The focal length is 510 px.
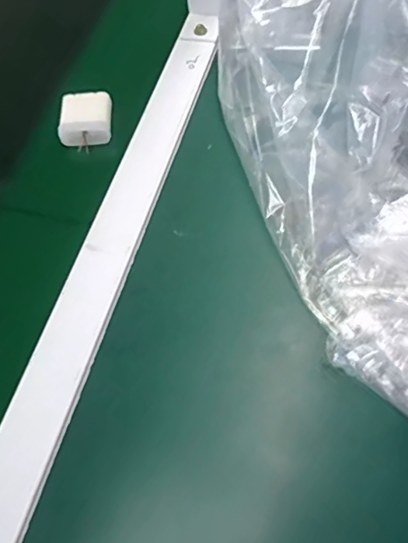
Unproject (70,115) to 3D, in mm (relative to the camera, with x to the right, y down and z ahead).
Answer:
(-113, -134, 448)

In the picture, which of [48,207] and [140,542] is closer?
[48,207]

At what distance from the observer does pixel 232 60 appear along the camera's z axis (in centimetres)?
43.2

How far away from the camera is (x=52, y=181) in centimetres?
43.7

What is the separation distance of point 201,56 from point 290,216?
8.08 inches

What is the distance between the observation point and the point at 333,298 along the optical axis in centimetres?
35.7

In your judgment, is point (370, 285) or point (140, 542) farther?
point (140, 542)

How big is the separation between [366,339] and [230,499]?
1.180 feet

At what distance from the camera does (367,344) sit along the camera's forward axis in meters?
0.326

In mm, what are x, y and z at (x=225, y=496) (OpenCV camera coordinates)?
(27, 268, 597)

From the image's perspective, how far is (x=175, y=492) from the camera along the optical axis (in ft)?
1.867

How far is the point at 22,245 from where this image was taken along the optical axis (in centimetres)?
42.3

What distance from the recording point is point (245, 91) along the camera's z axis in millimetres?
426

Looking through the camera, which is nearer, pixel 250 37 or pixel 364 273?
pixel 364 273

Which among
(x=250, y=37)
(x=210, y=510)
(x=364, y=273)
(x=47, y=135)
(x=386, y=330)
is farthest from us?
(x=210, y=510)

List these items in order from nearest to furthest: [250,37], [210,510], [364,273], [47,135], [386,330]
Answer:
1. [386,330]
2. [364,273]
3. [250,37]
4. [47,135]
5. [210,510]

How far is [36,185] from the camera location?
0.438 meters

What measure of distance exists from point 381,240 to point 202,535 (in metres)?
0.394

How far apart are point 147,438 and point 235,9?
1.455 ft

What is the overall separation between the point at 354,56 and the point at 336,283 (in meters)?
0.211

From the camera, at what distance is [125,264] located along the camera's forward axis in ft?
1.262

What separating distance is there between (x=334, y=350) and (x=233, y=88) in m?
0.237

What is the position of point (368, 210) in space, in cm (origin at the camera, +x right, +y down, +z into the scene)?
(12.5, -4.6, 37.9)
